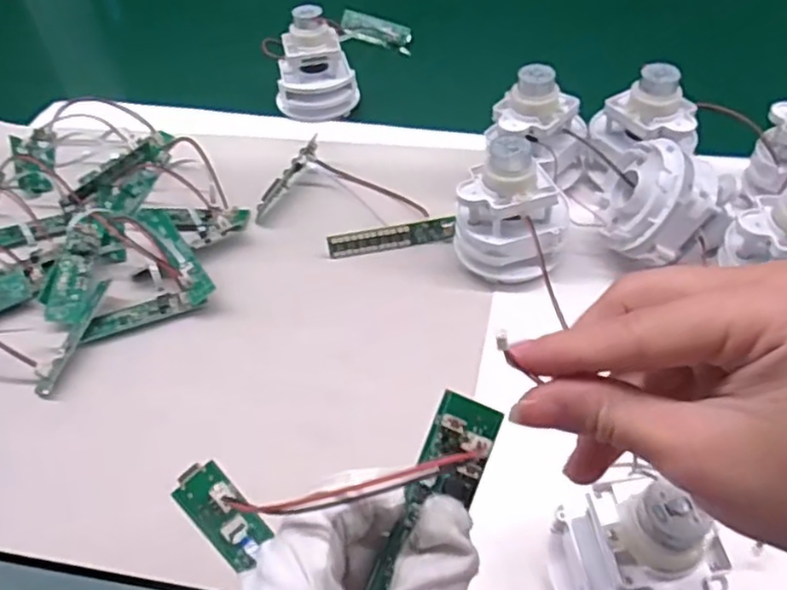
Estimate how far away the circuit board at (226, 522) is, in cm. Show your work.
Edge pixels: (179, 475), (254, 566)
Physical span ≈ 3.9 cm
Span in the image = √((254 - 179)² + (566 - 475)²) = 118 px
Focal length ≈ 680 px
Distance from the camera = focal length × physical span / span in the image = 680 × 3.9 / 118 = 22.5 cm
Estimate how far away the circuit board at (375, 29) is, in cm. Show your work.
Edge pixels: (340, 24), (412, 40)
Physical span ≈ 7.4 cm
Span in the image = √((412 - 340)² + (40 - 24)²) = 74 px
Distance from the camera = focal length × physical span / span in the image = 680 × 7.4 / 74 = 68.0 cm
